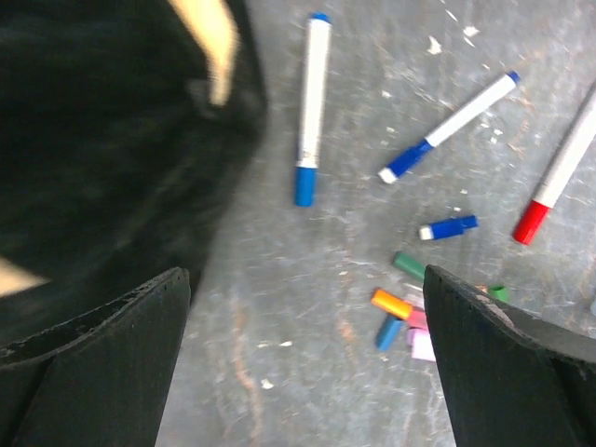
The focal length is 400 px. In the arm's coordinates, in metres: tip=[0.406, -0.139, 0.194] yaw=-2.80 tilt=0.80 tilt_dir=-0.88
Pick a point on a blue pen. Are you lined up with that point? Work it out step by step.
Blue pen: at (499, 88)
Going straight down, the gripper lands at: (380, 217)
Error right in the image ≈ 0.081 m
Error up in the image ≈ 0.093 m
Image right, in the arm's axes = (cos(yaw), sin(yaw)) = (cos(-2.80), sin(-2.80)) = (-0.942, -0.335)
Image up, in the arm's axes = (-sin(yaw), cos(yaw)) = (0.335, -0.942)
Move = error right · image right + error up · image up = 0.081 · (-0.942, -0.335) + 0.093 · (0.335, -0.942) = (-0.045, -0.115) m
Goal = tip + move = (0.406, -0.139) + (-0.045, -0.115) = (0.361, -0.254) m
Length of the move = √((-0.045)² + (-0.115)²) = 0.123 m
Lined up (within 0.02 m)? 0.123 ≥ 0.02, so no
